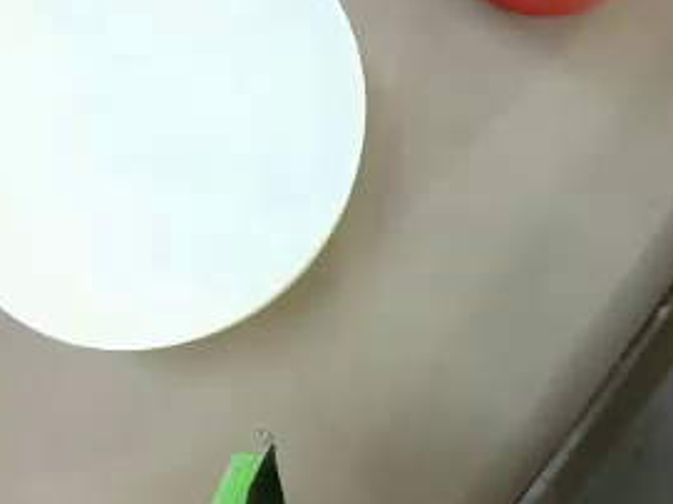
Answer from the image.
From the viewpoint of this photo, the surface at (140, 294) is 8.2 in away.
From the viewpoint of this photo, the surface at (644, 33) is 10.2 in away.
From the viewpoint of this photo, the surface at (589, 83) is 10.2 in away.
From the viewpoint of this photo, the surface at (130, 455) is 10.0 in away.
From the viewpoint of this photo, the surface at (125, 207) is 8.4 in away.
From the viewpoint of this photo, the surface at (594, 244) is 9.9 in away.
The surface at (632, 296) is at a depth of 9.8 in.
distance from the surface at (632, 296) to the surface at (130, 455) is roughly 6.0 in
